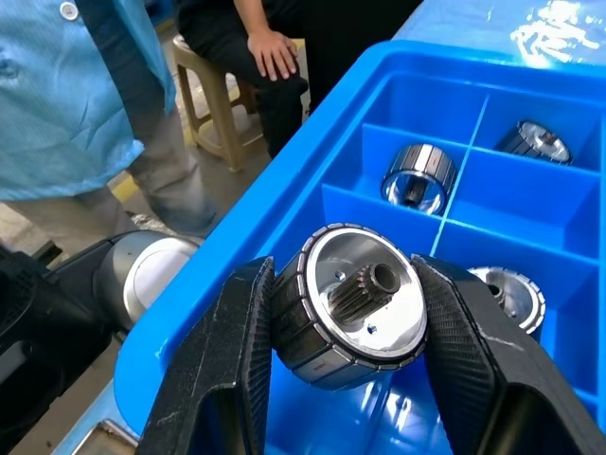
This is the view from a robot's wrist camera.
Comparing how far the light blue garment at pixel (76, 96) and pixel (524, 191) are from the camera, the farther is the light blue garment at pixel (76, 96).
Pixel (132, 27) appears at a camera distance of 52.8 centimeters.
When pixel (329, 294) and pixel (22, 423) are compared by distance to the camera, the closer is pixel (329, 294).
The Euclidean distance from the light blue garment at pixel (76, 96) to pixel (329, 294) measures 54.4 centimeters.
